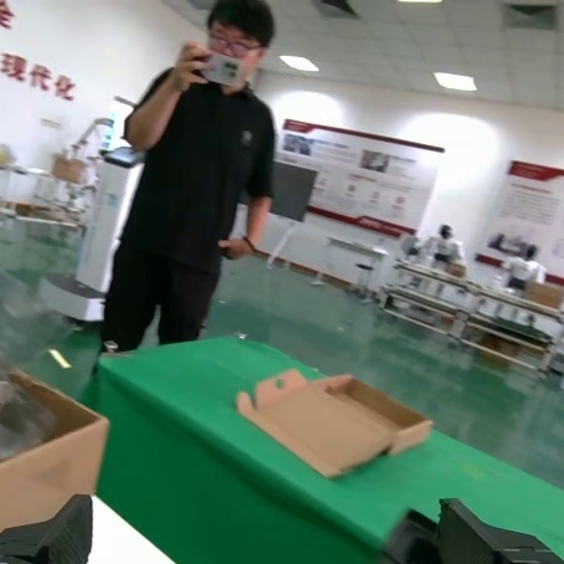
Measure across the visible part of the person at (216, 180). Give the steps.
True size ~ 48.2 cm
Opposite edges: (141, 172), (272, 186)
Size in the image = sqrt((272 - 141)**2 + (186 - 172)**2) = 132 px
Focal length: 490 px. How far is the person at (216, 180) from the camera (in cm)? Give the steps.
Depth = focal length * true size / size in the image = 490 * 48.2 / 132 = 178.9 cm
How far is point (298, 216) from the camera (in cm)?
764.8
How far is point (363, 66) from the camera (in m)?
7.281
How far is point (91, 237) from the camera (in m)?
3.124
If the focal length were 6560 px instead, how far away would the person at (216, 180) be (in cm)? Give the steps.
Depth = focal length * true size / size in the image = 6560 * 48.2 / 132 = 2395.4 cm
